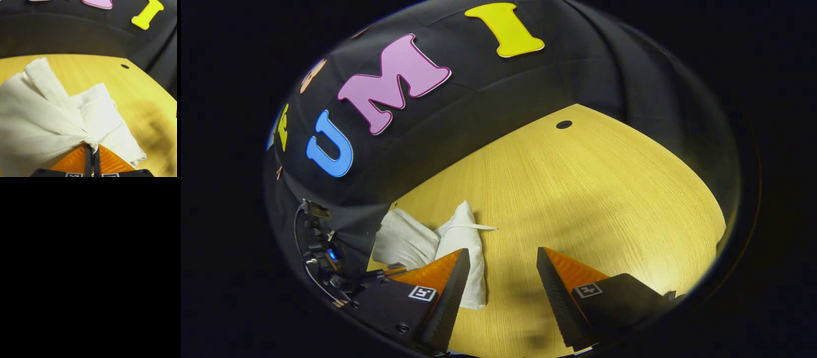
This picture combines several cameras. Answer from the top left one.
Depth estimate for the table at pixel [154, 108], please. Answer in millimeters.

From the lens, the table at pixel [154, 108] is about 337 mm away.

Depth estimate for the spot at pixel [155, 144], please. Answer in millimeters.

From the lens, the spot at pixel [155, 144] is about 214 mm away.

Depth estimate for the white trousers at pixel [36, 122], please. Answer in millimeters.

From the lens, the white trousers at pixel [36, 122] is about 156 mm away.

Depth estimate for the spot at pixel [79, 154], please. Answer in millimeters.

From the lens, the spot at pixel [79, 154] is about 105 mm away.

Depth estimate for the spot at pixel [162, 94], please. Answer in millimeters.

From the lens, the spot at pixel [162, 94] is about 435 mm away.

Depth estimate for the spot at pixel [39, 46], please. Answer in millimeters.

From the lens, the spot at pixel [39, 46] is about 402 mm away.

